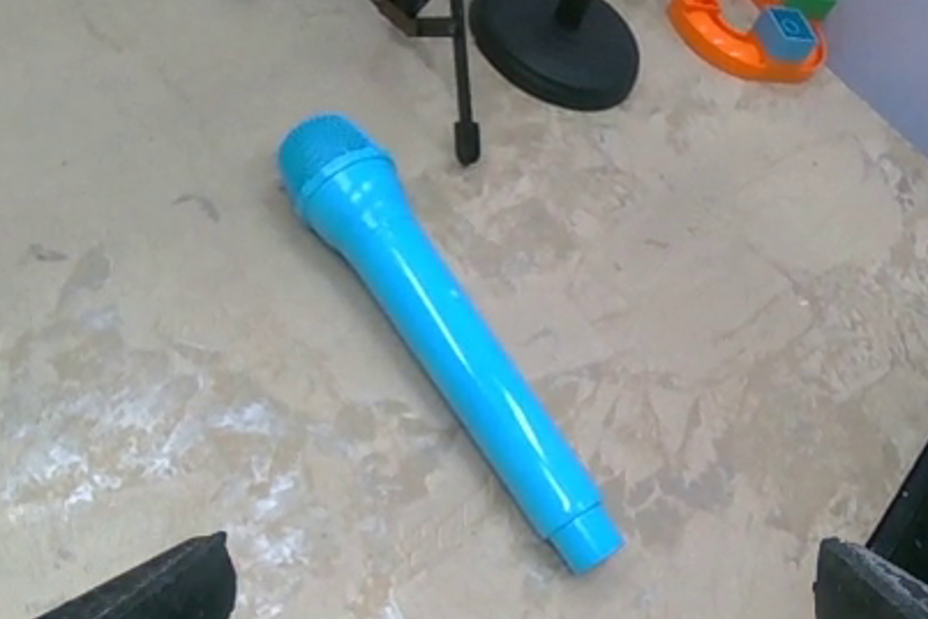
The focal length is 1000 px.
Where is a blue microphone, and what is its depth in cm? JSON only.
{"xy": [340, 174], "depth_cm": 42.9}
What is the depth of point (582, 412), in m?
0.473
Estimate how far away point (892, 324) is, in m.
0.613
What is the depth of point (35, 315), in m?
0.384
